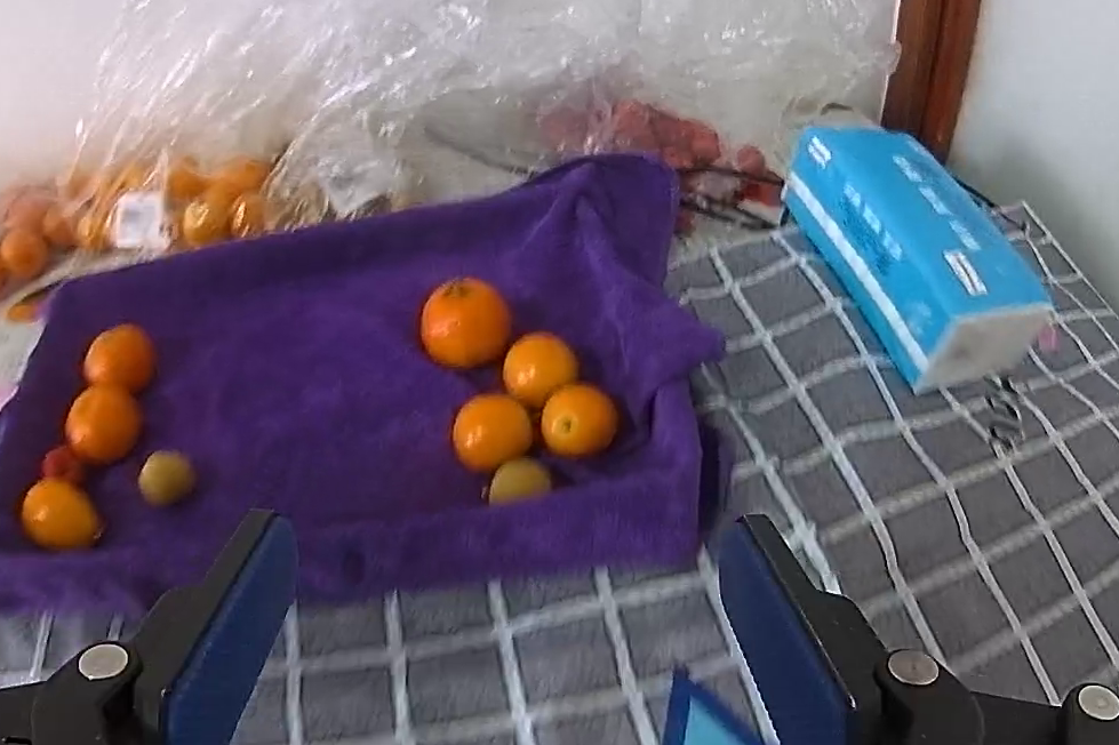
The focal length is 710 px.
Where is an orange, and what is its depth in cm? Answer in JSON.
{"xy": [466, 327], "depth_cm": 33.4}
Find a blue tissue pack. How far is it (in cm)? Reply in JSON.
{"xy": [924, 259], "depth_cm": 29.4}
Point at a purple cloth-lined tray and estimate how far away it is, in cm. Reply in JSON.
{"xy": [301, 393], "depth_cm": 34.9}
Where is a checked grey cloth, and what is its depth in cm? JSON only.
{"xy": [1050, 533], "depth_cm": 24.3}
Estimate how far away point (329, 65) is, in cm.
41.7
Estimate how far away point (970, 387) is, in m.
0.310
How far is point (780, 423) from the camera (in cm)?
31.3
